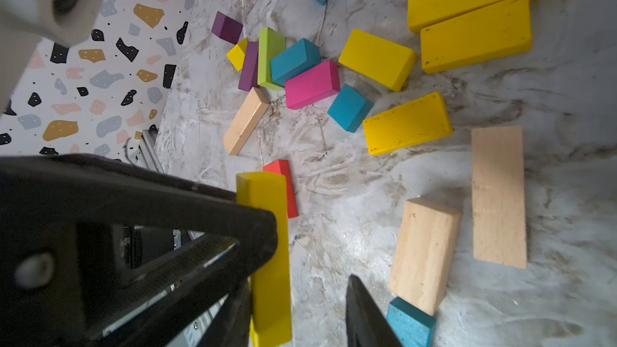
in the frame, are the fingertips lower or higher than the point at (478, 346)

higher

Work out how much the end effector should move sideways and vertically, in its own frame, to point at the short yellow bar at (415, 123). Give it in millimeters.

82 millimeters to the right / 21 millimeters up

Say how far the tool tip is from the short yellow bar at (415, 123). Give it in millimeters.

137 millimeters

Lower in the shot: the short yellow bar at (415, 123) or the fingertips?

the fingertips

